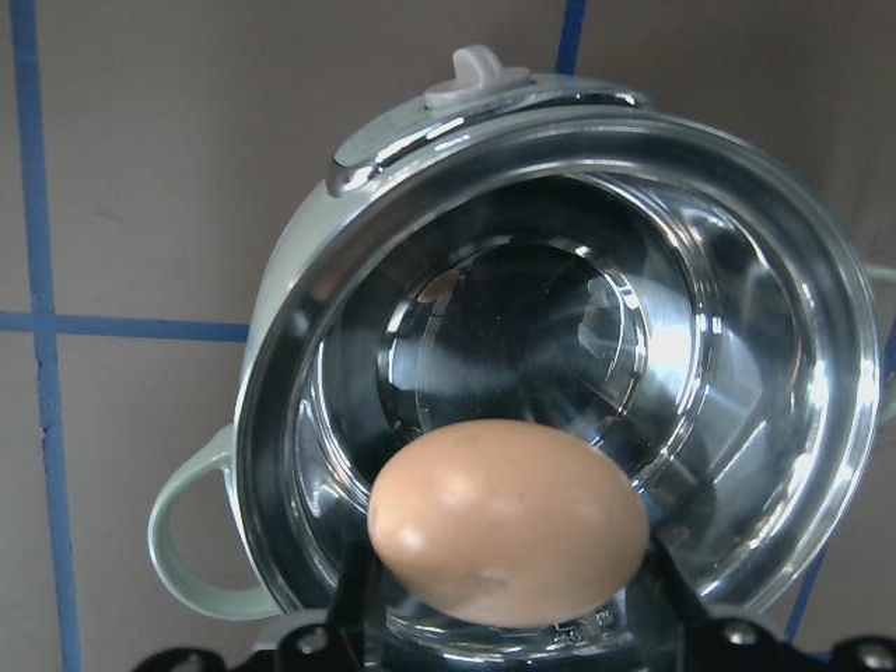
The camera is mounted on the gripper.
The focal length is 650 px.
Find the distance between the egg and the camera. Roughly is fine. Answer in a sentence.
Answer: The egg appears at a camera distance of 13cm.
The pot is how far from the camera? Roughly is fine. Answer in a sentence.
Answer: The depth at the pot is 29cm.
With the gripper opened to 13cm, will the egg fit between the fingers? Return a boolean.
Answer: True
